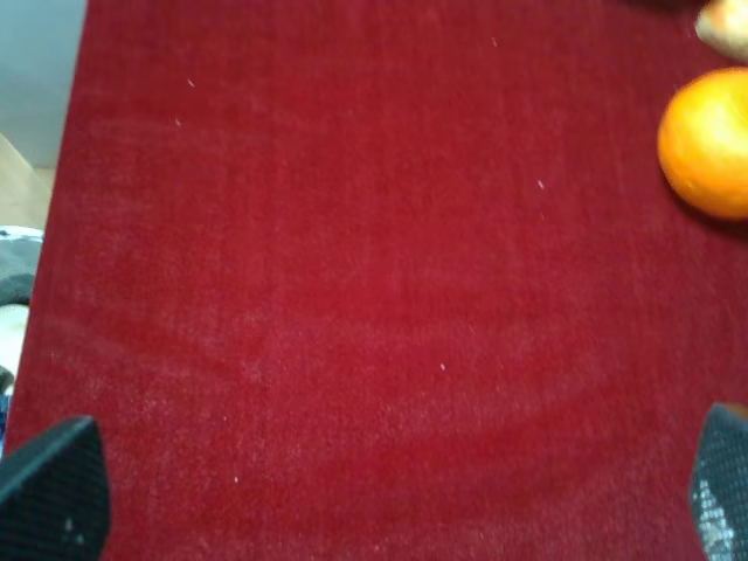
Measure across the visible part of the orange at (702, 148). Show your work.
True span ≈ 7.1 cm
Endpoints: (702, 76), (702, 210)
Span in the image = 210 - 76 = 134 px
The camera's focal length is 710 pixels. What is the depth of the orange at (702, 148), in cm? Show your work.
Distance from the camera = focal length · true span / span in the image = 710 · 7.1 / 134 = 37.6 cm
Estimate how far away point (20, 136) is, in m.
1.09
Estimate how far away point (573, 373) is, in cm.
36.2
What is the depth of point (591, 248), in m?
0.39
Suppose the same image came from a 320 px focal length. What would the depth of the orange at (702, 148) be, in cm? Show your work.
Distance from the camera = focal length · true span / span in the image = 320 · 7.1 / 134 = 17.0 cm
